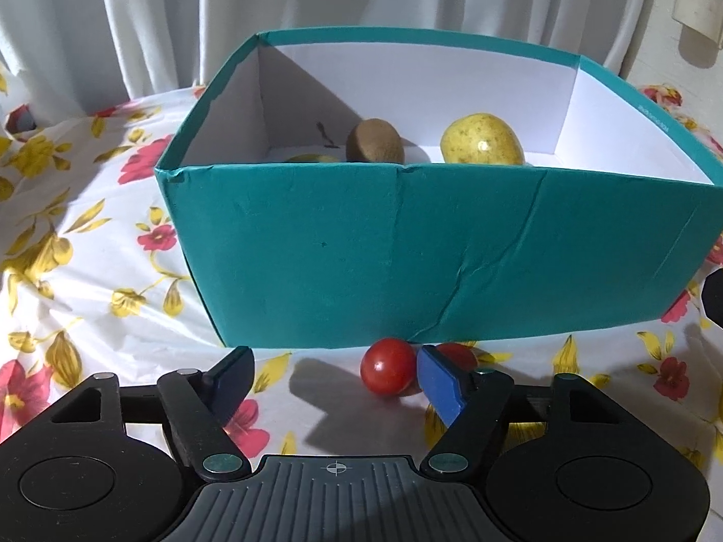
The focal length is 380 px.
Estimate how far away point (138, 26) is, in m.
0.332
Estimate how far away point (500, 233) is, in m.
0.126
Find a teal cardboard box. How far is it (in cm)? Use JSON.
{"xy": [593, 235], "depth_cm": 12.7}
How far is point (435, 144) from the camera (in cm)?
32.4
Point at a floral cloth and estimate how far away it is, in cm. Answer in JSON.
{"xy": [57, 274], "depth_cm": 22.6}
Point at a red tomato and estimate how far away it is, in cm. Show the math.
Position in the image: (389, 361)
Opposite edges: (388, 337), (388, 395)
Apparent span = 395 - 337 = 58 px
Real span ≈ 2.6 cm
Depth = focal length * real span / apparent span = 380 * 2.6 / 58 = 17.0 cm
